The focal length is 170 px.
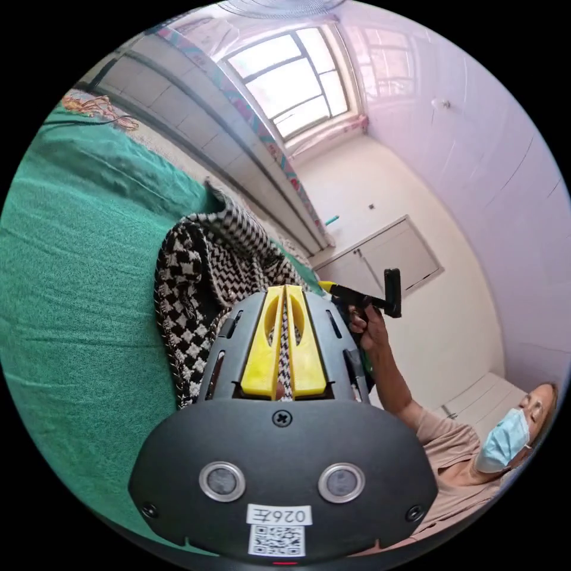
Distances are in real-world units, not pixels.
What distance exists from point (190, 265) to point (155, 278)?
0.167ft

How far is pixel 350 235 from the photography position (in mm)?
2912

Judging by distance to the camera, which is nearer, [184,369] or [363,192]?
[184,369]

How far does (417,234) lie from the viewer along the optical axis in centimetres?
244.6

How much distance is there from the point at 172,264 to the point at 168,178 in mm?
290

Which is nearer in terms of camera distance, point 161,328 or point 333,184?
point 161,328

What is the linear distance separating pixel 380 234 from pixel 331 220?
957mm

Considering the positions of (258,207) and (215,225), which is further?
(258,207)

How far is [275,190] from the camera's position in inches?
56.78

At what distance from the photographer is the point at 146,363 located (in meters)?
0.138

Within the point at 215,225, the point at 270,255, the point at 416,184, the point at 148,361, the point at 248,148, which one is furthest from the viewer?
the point at 416,184

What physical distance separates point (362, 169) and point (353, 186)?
1.783 ft

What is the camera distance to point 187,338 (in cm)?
19.9

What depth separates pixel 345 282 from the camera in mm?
2830

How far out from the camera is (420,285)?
2.374 meters

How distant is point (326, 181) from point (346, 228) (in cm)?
127.8

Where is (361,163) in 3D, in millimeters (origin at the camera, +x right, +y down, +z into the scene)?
(1676, -2840, 2913)

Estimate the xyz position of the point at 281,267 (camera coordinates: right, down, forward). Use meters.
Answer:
(-0.019, -0.068, 0.524)

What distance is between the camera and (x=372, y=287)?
2696mm

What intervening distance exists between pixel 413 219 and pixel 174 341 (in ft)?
12.135

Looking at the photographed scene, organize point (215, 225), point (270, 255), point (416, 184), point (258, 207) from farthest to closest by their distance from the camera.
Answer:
point (416, 184) > point (258, 207) > point (270, 255) > point (215, 225)

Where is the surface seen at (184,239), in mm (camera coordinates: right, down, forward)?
(-137, -67, 194)

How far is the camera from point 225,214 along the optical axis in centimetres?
32.8
